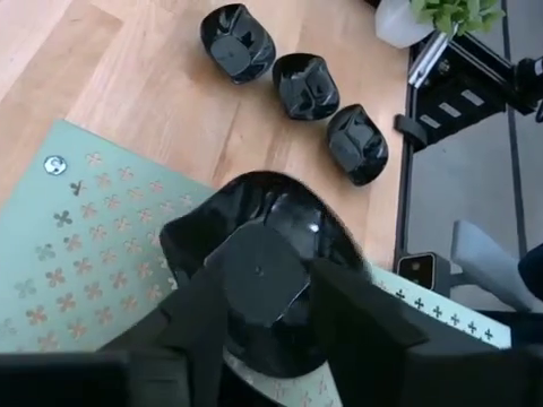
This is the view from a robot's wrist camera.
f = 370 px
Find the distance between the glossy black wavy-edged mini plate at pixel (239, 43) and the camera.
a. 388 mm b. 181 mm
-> a
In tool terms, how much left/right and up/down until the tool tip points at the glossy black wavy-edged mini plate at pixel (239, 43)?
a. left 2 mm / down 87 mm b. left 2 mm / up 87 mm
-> b
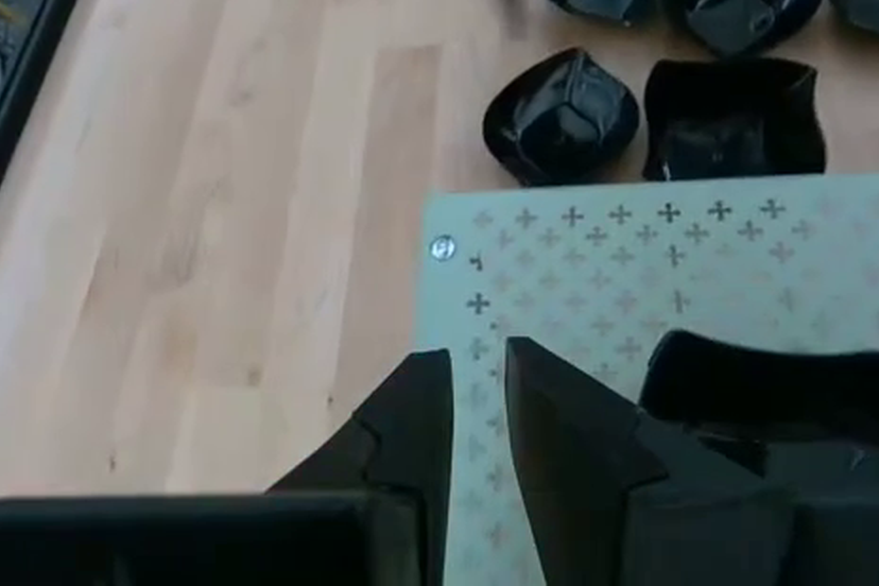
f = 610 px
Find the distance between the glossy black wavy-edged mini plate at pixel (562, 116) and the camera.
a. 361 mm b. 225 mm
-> a
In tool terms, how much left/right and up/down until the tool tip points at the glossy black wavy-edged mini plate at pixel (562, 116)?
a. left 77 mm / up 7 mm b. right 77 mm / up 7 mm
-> b
